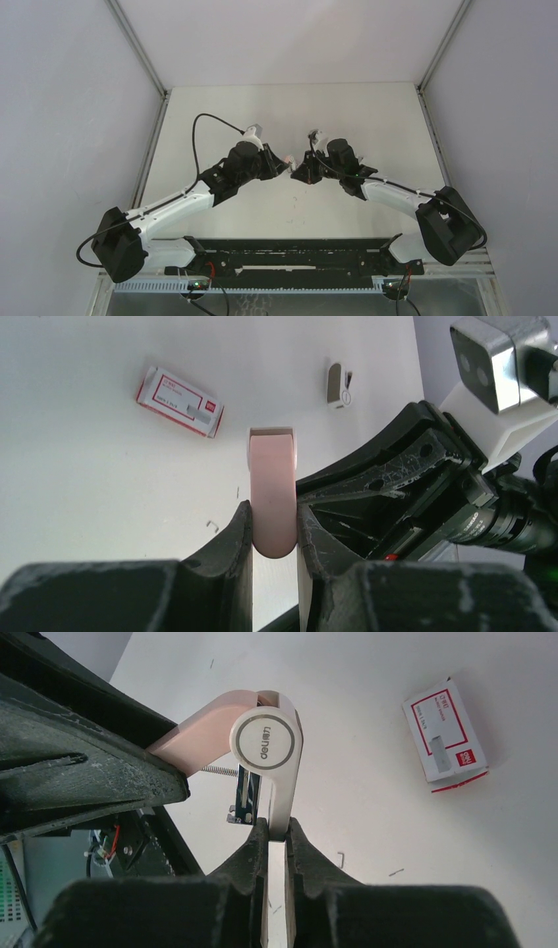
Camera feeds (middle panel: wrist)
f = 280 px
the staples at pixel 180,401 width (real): 3.9 centimeters
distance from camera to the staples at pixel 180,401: 27.0 centimeters
